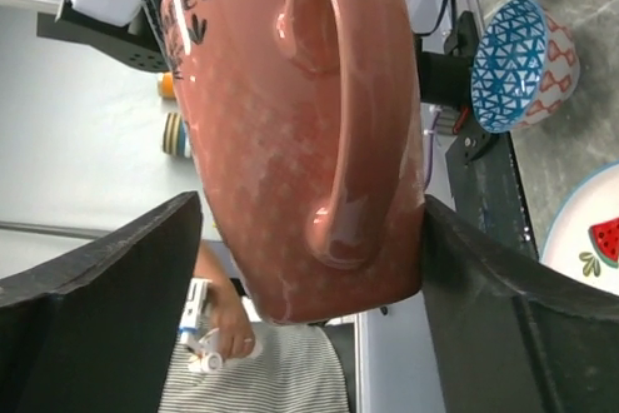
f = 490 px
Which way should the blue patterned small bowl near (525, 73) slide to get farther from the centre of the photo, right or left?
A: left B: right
B: right
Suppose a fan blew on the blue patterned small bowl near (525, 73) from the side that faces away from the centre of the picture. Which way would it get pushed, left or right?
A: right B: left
B: left
